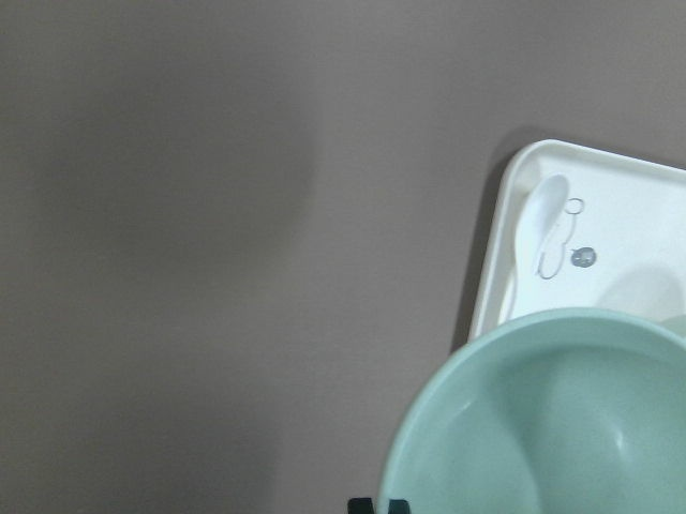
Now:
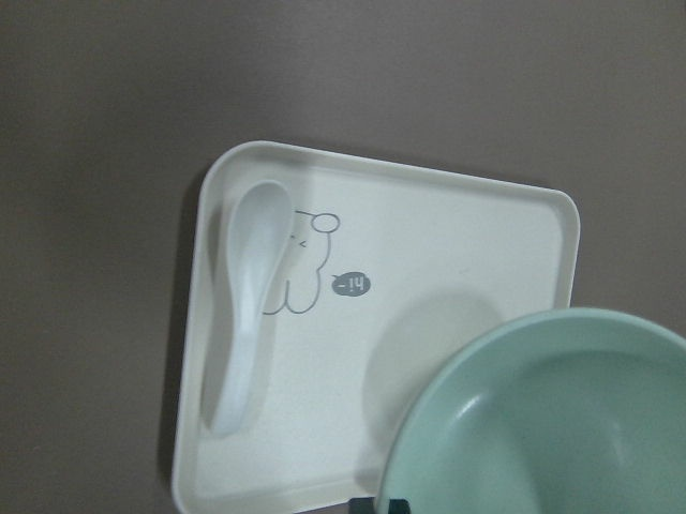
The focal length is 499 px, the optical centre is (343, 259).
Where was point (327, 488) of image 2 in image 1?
hidden
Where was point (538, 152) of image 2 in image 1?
out of view
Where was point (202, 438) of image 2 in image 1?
hidden
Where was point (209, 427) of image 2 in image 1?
hidden
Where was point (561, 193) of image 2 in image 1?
out of view
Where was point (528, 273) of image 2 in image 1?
out of view
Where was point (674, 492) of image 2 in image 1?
out of view
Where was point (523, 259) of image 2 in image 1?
out of view
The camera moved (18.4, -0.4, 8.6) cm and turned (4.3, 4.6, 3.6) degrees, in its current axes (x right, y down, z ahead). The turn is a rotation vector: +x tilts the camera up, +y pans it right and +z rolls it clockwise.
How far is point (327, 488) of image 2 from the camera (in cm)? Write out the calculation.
Match in image 1: hidden, so can't triangulate
Depth ≈ 32.9 cm
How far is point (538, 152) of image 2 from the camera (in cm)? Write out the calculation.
Match in image 1: out of view, so can't triangulate
Depth ≈ 39.0 cm
